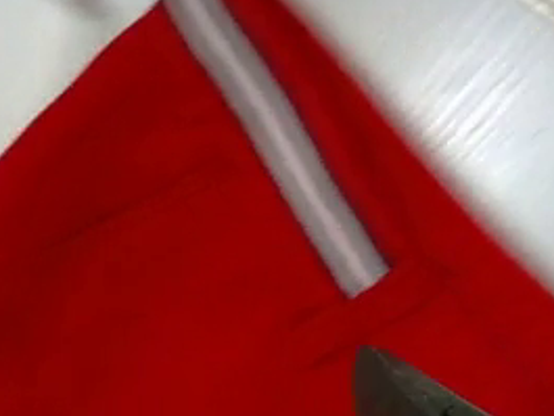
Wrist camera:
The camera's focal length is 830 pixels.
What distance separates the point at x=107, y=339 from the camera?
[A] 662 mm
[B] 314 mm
[B] 314 mm
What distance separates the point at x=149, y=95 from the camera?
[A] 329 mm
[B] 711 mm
[A] 329 mm
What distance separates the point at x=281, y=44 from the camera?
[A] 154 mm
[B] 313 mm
[B] 313 mm
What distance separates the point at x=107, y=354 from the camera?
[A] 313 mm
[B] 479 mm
[A] 313 mm
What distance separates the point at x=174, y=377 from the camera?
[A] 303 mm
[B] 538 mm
[A] 303 mm
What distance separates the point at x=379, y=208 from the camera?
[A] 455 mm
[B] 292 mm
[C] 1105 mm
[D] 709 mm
[B] 292 mm
